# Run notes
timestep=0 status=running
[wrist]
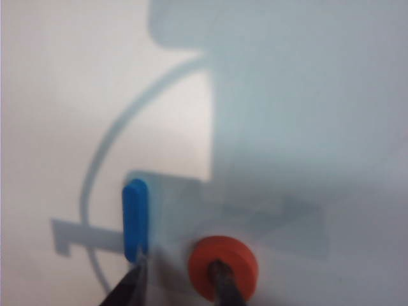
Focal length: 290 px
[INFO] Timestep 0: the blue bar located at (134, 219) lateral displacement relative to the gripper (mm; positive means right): -17
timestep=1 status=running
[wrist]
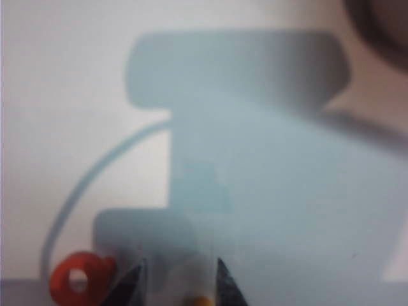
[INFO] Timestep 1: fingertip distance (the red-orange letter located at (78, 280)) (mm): 48
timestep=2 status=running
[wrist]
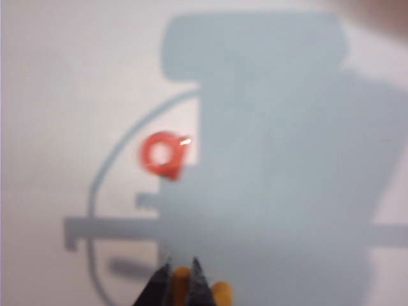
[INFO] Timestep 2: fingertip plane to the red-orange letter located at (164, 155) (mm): 58
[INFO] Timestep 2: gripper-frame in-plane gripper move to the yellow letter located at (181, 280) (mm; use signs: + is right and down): [+0, +6]
